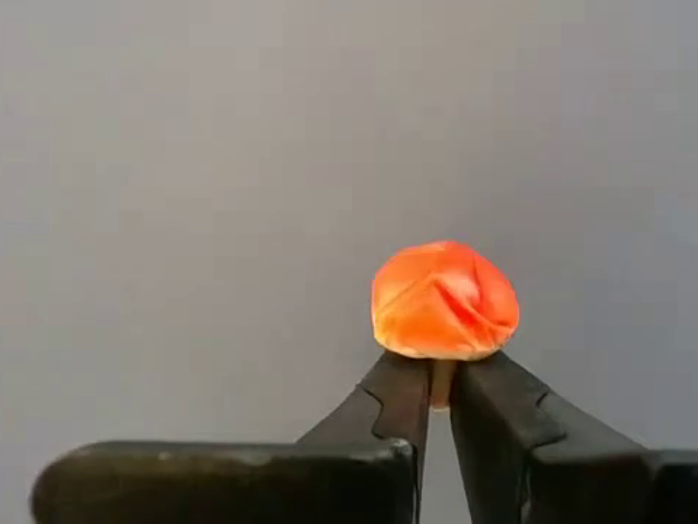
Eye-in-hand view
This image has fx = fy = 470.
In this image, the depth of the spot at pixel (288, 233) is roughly 12.1 cm.
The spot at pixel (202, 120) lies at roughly 11.7 cm from the camera.
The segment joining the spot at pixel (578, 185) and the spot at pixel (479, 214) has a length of 2.6 cm.
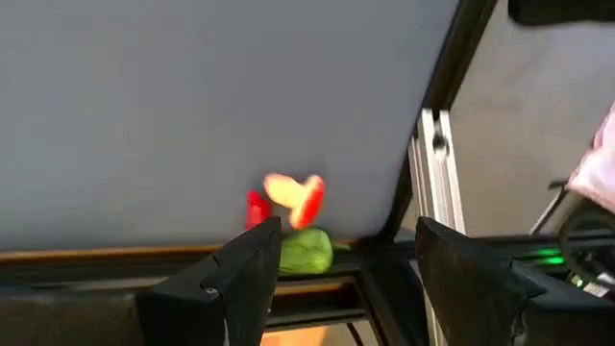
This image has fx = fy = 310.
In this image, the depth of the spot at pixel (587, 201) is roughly 28.4 cm.
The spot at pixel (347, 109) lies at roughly 16.9 cm from the camera.
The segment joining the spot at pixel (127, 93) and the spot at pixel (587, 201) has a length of 37.2 cm.
